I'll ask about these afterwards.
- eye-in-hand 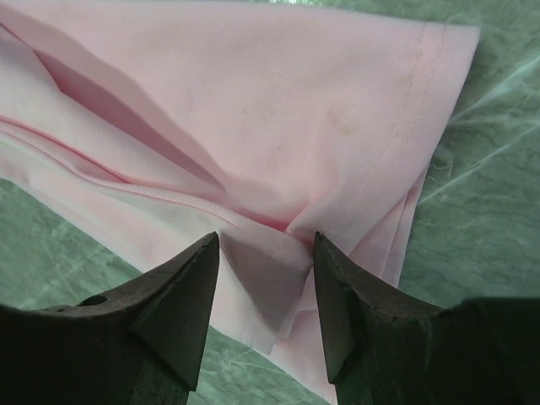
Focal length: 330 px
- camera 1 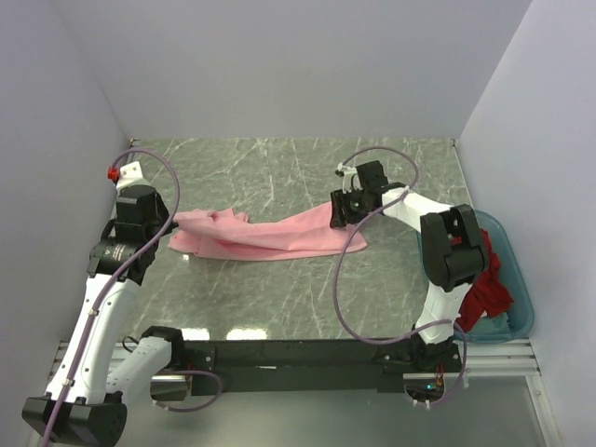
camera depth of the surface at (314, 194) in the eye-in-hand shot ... 6.0 inches
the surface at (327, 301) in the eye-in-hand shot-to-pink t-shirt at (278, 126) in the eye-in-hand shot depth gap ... 1.9 inches
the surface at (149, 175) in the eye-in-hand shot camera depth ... 6.2 inches
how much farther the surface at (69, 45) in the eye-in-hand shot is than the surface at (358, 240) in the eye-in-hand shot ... 1.3 inches
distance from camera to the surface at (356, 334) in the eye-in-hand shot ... 2.6 inches
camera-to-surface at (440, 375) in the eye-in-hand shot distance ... 1.6 inches
